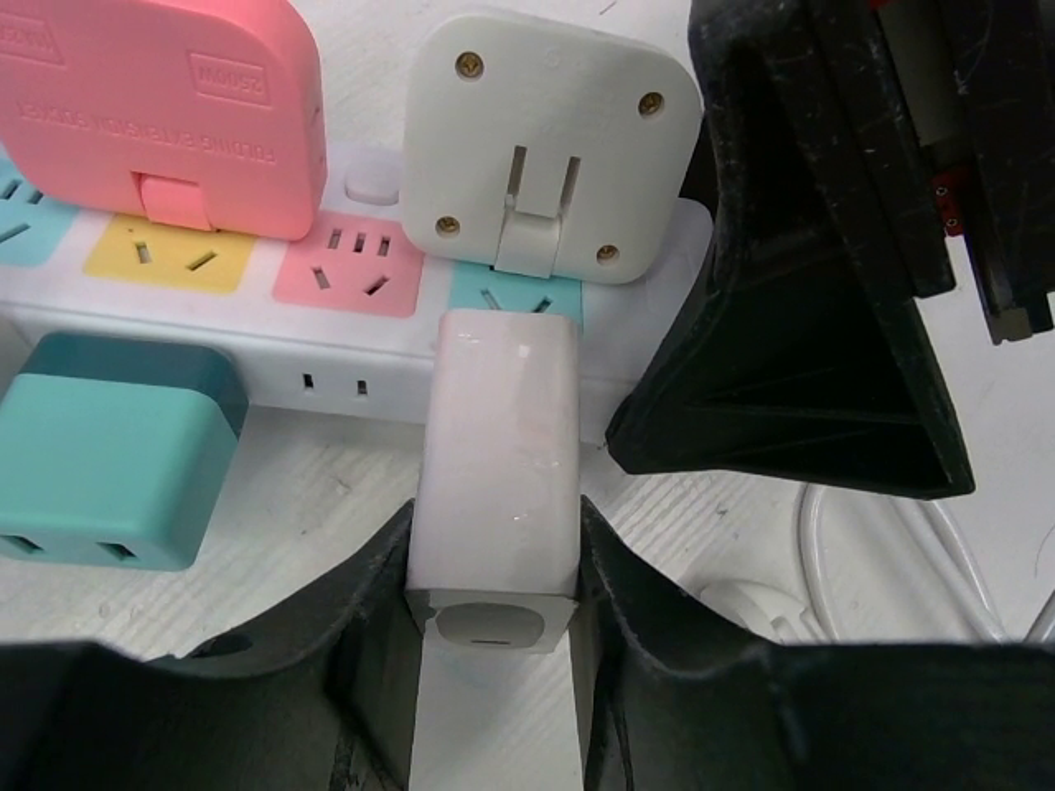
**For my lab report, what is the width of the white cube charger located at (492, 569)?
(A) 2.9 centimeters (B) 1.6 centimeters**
(A) 2.9 centimeters

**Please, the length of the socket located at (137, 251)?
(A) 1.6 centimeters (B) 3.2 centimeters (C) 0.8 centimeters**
(B) 3.2 centimeters

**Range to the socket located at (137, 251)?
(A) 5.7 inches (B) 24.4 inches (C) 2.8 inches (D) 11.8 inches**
(A) 5.7 inches

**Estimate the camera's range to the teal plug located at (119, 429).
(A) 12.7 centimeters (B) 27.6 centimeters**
(A) 12.7 centimeters

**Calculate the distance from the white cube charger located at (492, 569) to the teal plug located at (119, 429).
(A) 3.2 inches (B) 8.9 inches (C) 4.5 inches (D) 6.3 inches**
(A) 3.2 inches

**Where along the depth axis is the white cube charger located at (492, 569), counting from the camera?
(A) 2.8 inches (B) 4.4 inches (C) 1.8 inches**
(B) 4.4 inches

